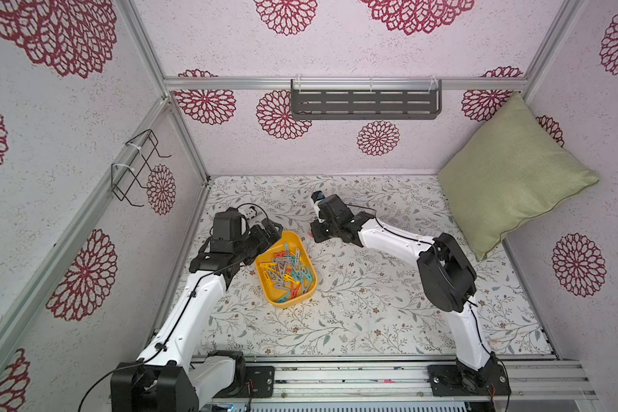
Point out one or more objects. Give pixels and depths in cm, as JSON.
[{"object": "red clothespin", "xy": [295, 288], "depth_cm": 91.3}, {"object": "teal clothespin", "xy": [297, 272], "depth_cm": 94.0}, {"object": "green pillow", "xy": [510, 171], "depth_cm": 87.5}]
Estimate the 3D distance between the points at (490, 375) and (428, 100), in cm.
78.8
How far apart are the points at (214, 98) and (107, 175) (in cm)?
43.9
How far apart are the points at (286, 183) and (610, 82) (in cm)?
103.0
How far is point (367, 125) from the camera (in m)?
1.108
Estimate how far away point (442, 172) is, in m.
1.213
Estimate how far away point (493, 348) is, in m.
0.811
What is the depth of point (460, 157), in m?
1.143
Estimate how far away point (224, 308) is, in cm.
88.7
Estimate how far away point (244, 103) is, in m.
1.020
